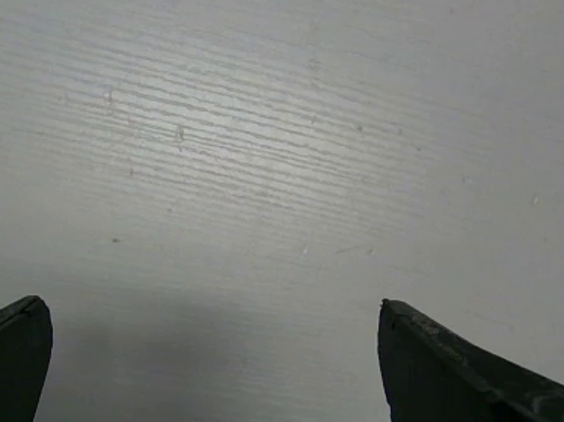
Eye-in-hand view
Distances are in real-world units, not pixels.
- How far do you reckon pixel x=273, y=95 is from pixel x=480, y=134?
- 9.7 centimetres.
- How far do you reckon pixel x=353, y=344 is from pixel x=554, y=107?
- 14.5 centimetres.
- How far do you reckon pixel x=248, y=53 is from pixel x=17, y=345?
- 17.1 centimetres.
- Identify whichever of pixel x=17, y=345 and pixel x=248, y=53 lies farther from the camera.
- Pixel x=248, y=53.
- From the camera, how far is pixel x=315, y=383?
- 26.2 centimetres.
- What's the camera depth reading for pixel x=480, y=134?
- 28.0 centimetres.
